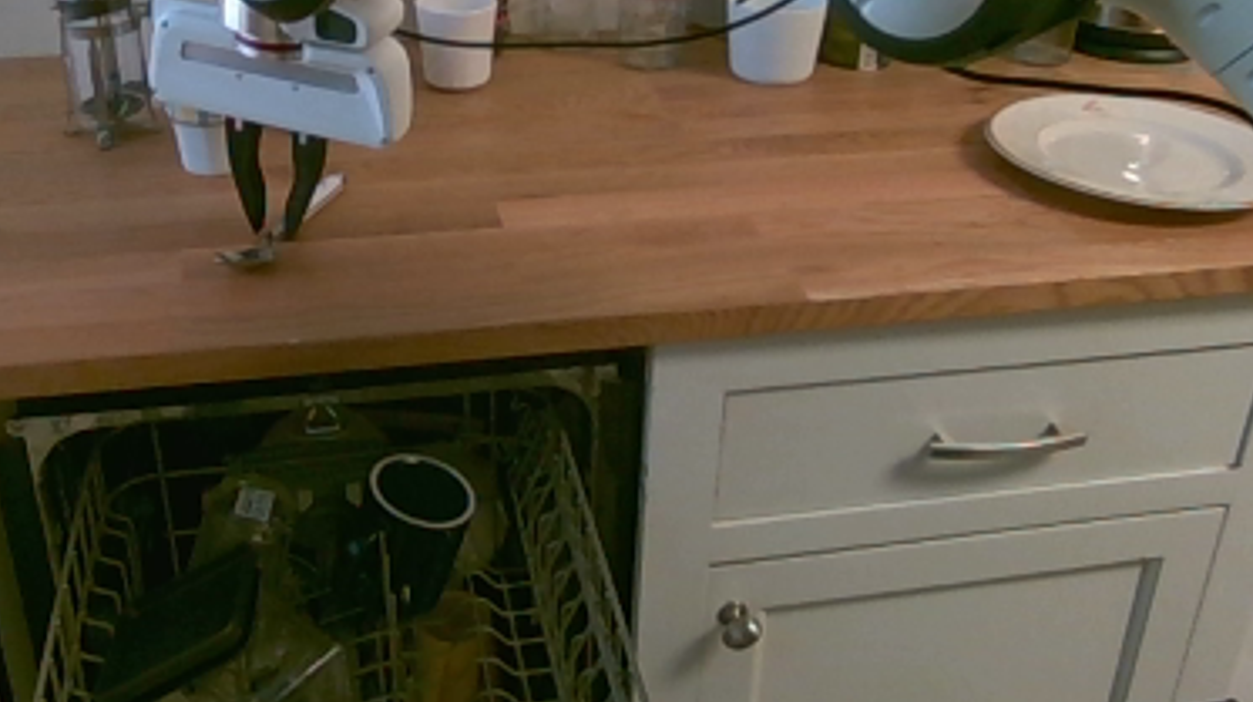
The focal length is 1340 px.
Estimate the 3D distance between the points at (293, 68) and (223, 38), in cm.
5.7
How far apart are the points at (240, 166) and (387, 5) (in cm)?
17.8
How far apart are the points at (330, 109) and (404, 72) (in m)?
0.060
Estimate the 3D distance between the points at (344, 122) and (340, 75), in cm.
3.5
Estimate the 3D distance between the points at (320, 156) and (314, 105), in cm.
4.9
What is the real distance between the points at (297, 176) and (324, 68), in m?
0.096
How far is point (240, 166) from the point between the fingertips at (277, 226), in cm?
5.9
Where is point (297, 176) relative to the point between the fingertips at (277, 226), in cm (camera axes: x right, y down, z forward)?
2.2, -3.9, -4.0
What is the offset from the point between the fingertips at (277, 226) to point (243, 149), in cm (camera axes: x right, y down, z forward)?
-2.0, -5.9, -3.4
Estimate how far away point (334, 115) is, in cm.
97.0
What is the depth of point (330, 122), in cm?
97.3
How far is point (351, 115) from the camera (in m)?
0.965
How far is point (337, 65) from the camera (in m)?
0.951
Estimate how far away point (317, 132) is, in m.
0.989
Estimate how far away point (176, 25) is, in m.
0.983
